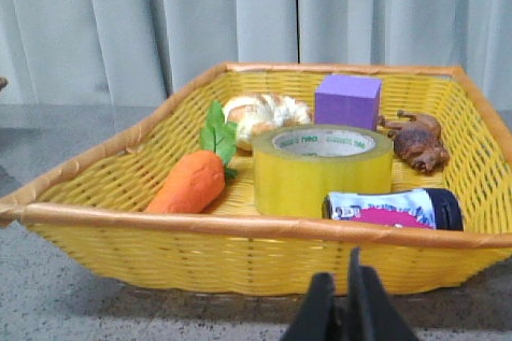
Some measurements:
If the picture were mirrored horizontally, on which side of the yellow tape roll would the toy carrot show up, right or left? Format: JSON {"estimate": "right"}
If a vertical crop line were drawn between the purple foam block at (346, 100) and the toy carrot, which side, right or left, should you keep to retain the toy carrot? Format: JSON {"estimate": "left"}
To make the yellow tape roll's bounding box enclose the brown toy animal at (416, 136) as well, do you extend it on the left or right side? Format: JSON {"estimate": "right"}
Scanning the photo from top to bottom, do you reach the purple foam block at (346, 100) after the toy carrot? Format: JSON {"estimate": "no"}
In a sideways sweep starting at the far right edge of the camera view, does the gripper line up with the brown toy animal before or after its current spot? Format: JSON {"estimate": "before"}
